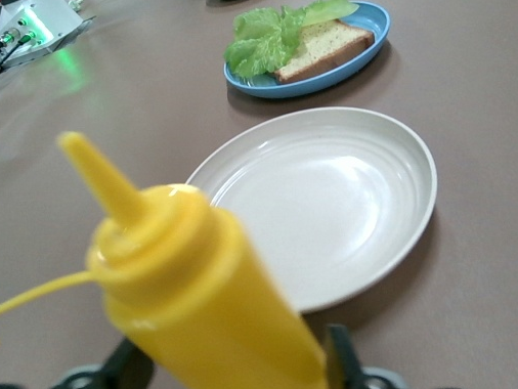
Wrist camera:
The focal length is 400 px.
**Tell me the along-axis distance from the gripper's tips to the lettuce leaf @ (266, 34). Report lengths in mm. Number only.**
353

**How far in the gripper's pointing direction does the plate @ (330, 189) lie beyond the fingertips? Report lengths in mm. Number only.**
149

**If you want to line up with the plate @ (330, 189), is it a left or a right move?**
right

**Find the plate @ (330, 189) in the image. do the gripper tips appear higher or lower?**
lower

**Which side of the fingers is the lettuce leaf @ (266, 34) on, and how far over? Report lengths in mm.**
13 right

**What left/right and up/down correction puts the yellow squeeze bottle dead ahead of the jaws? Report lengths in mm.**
10 left / 42 up

